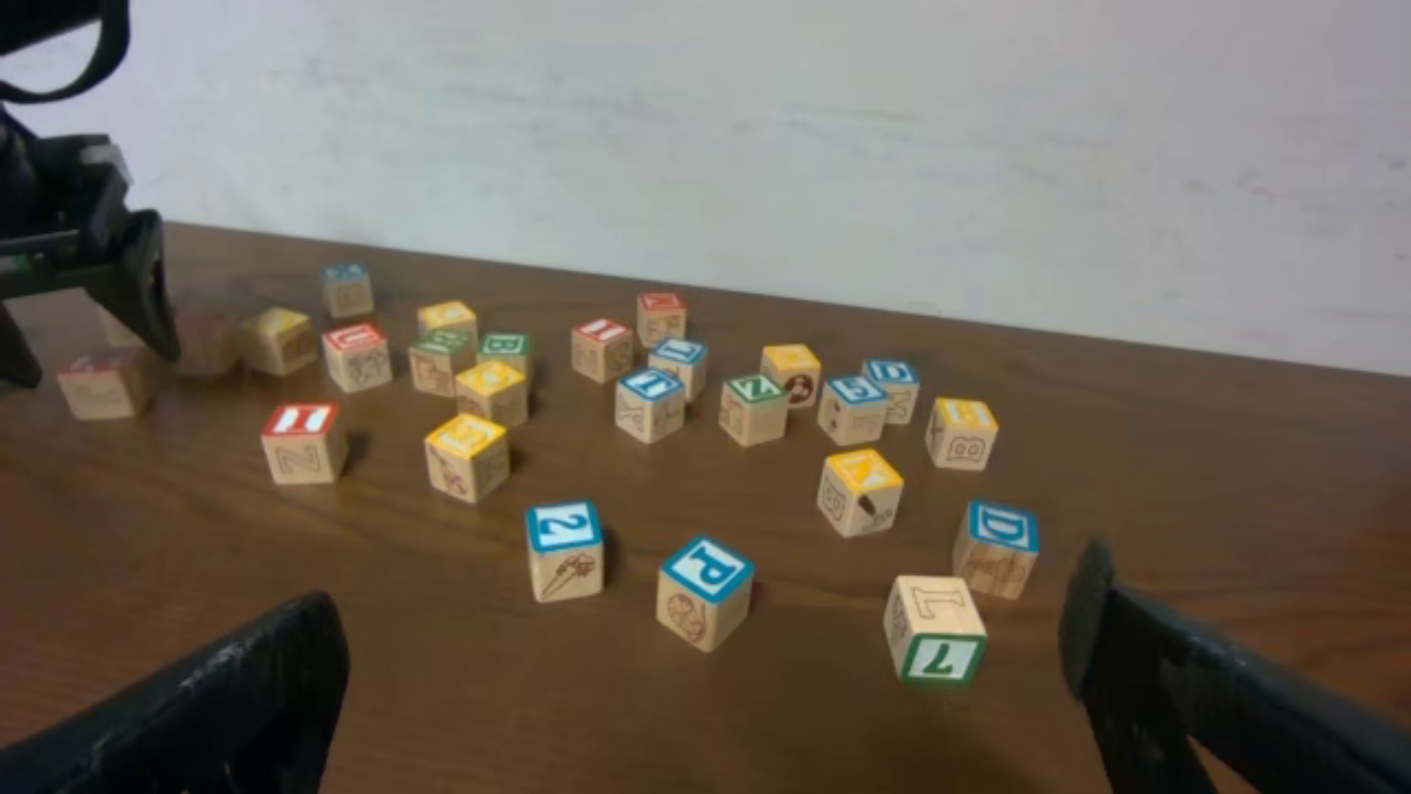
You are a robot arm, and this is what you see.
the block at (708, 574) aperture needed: 4 cm.
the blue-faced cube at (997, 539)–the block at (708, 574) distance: 14 cm.
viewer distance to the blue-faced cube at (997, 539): 33 cm.
